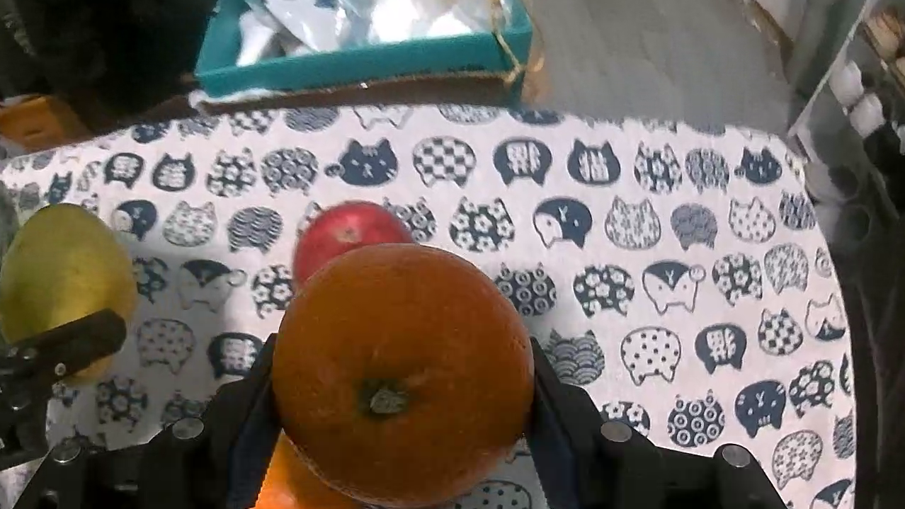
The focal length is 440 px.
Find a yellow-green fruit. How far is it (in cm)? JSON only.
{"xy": [67, 267], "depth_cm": 13.5}
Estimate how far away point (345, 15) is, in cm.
42.3
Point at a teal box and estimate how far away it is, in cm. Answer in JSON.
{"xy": [469, 50], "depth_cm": 39.4}
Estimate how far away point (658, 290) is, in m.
0.244
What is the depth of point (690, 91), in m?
0.826
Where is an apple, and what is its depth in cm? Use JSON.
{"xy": [347, 226], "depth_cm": 21.9}
